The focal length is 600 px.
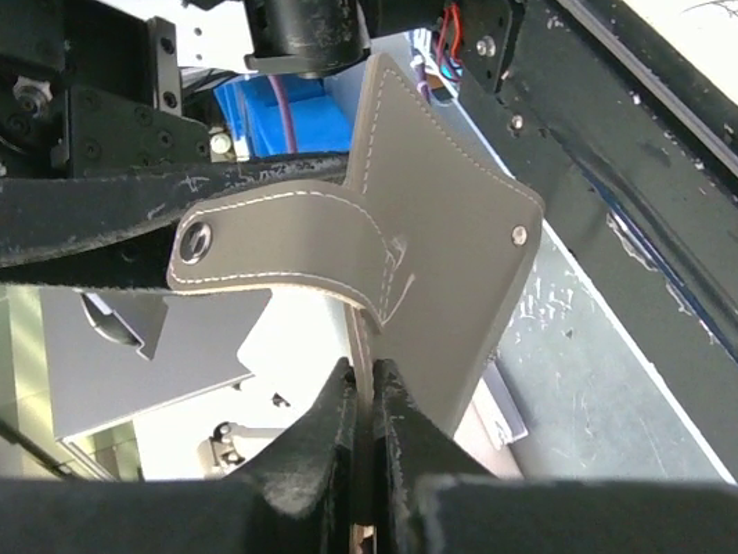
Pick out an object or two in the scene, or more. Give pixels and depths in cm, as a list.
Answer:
- snap strap (263, 247): 11.9 cm

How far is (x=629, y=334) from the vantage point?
0.365 m

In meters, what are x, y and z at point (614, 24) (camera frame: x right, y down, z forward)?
(0.126, -0.130, 0.308)

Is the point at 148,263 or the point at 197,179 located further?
the point at 148,263

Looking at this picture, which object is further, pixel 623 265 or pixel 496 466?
pixel 496 466

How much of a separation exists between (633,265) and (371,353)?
251 millimetres

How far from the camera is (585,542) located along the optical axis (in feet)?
0.101

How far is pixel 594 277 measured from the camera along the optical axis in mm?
383

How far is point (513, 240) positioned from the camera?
0.178 metres

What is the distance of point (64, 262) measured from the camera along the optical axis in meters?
0.156

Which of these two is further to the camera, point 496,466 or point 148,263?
point 496,466

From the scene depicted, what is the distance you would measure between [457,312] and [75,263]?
4.09 inches

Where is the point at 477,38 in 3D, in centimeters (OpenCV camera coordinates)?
(7.5, -16.7, 41.9)

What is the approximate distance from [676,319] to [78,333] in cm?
247.6

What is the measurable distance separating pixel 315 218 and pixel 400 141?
3.8 cm

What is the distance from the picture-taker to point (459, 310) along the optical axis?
6.59 inches

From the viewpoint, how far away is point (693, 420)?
33.4 centimetres

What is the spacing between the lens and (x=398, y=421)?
97 mm
